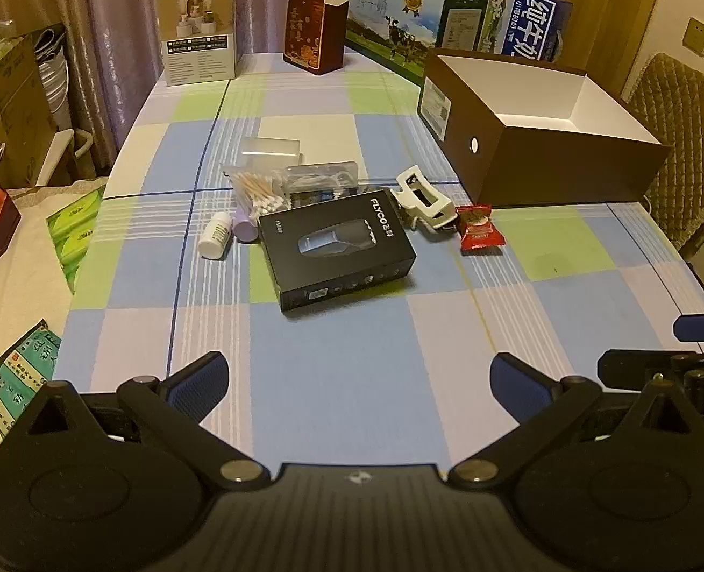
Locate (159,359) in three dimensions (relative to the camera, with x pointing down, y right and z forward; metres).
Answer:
(0.066, -0.168, 0.320)

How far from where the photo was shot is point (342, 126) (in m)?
0.570

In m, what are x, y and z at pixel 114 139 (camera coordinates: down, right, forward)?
(-0.647, -1.088, 1.508)

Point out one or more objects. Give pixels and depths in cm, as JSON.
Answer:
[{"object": "cotton swabs", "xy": [257, 194], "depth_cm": 39.3}, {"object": "clip", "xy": [422, 197], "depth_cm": 44.0}, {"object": "table", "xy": [317, 347], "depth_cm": 34.4}, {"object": "open box", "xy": [542, 132], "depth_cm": 39.7}, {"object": "small bottle", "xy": [215, 234], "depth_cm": 38.2}, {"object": "flat box", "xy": [336, 248], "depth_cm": 34.6}]

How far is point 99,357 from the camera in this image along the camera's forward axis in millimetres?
311

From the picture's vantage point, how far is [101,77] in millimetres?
1273

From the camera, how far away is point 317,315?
0.365m

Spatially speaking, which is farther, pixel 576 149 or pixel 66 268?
pixel 66 268

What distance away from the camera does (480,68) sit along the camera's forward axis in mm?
565

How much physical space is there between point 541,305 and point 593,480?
1.230 ft

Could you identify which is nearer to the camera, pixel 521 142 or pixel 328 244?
pixel 328 244

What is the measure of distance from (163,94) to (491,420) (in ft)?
2.304

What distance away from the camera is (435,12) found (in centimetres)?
56.0

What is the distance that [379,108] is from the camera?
616mm

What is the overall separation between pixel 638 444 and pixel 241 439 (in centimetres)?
28.3

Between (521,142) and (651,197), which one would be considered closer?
(521,142)

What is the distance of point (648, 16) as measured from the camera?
0.718m

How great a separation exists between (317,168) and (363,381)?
0.787 feet
